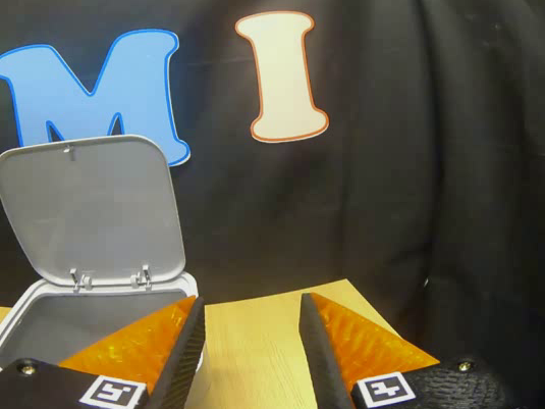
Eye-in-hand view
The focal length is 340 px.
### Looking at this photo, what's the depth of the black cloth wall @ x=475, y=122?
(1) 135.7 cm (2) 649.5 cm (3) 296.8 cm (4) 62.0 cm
4

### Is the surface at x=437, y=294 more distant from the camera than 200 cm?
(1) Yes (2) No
2

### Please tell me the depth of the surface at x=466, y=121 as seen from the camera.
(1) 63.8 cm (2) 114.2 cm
1

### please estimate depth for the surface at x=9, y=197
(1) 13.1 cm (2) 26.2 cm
2

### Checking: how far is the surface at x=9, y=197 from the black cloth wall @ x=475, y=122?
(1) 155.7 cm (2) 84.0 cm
2

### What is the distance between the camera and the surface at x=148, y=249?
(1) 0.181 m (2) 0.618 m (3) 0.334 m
3

